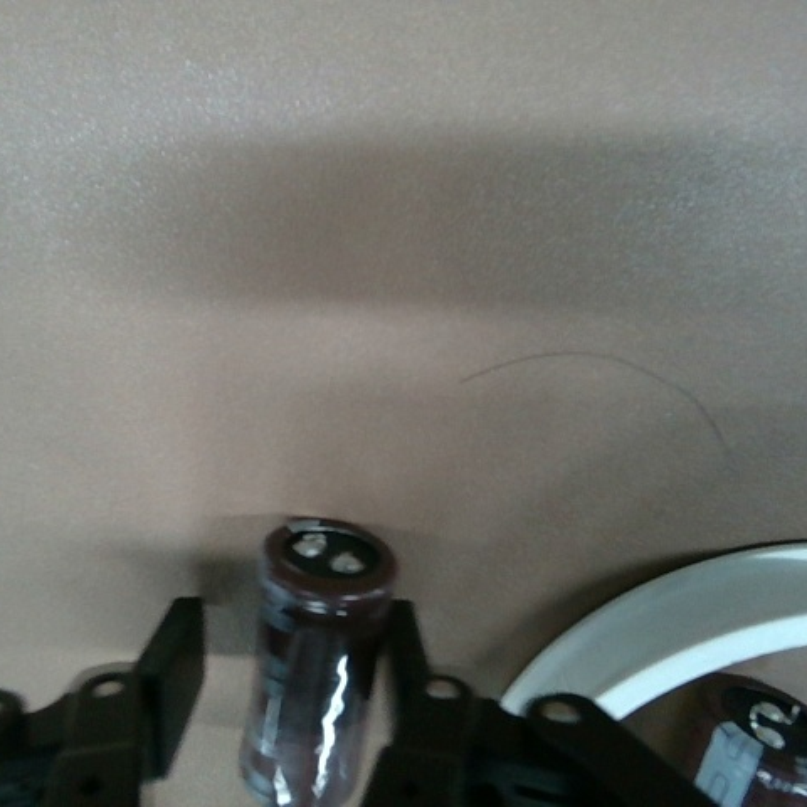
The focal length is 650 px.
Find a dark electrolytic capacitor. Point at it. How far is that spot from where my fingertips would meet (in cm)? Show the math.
Where the fingertips would meet: at (290, 657), depth ~ 16.4 cm
Dark electrolytic capacitor: at (323, 631), depth ~ 13.0 cm
Ahead = object depth - fingertip depth = 13.0 - 16.4 = -3.4 cm
Right of the fingertips ~ 0.9 cm
Down from the fingertips ~ -1.8 cm
Straight-line distance = sqrt(ahead**2 + right**2 + down**2) = sqrt((-3.4)**2 + 0.9**2 + (-1.8)**2) = 4.0 cm
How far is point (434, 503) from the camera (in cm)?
15.1
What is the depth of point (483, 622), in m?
0.161
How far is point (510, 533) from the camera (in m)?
0.153
